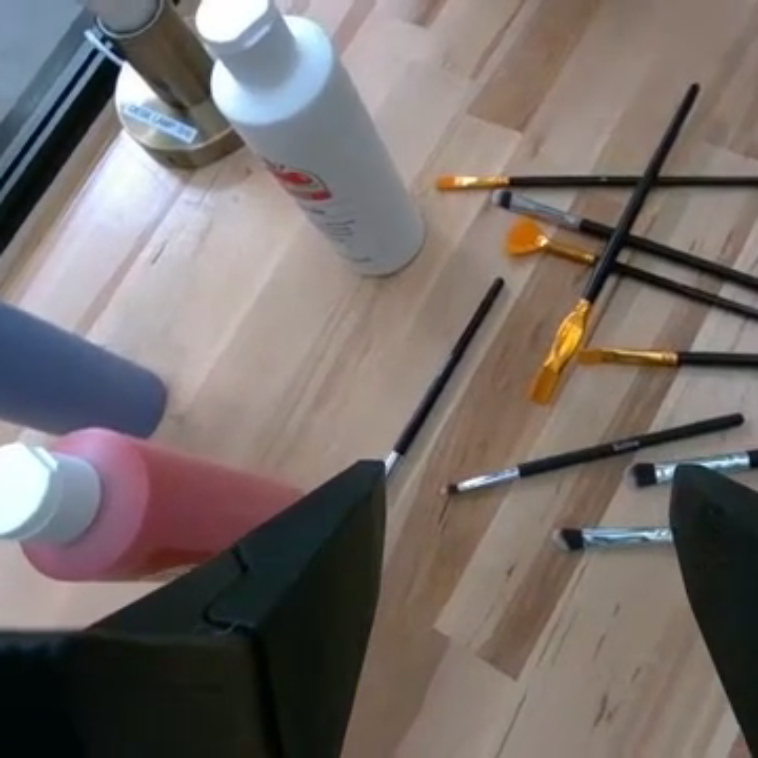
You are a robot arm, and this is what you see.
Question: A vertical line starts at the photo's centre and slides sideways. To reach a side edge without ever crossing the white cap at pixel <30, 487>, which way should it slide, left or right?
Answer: Right

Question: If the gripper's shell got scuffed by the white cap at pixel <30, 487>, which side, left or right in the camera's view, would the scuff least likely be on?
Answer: Right

